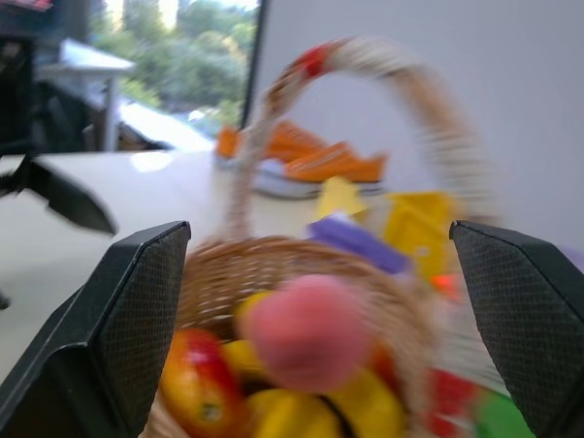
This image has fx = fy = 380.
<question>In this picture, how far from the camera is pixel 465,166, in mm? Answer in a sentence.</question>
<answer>The distance between the lens and pixel 465,166 is 138 mm.</answer>
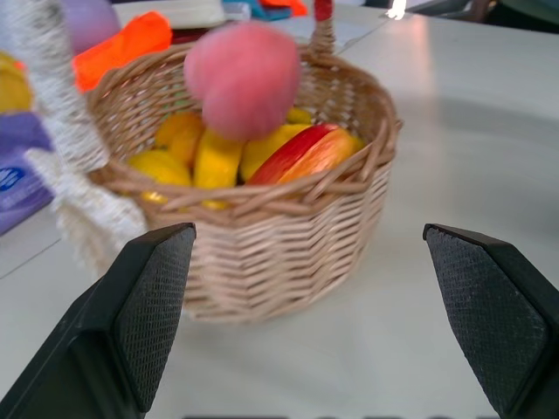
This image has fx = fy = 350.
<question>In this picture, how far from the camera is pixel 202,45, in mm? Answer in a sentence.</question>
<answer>The distance between the lens and pixel 202,45 is 205 mm.</answer>
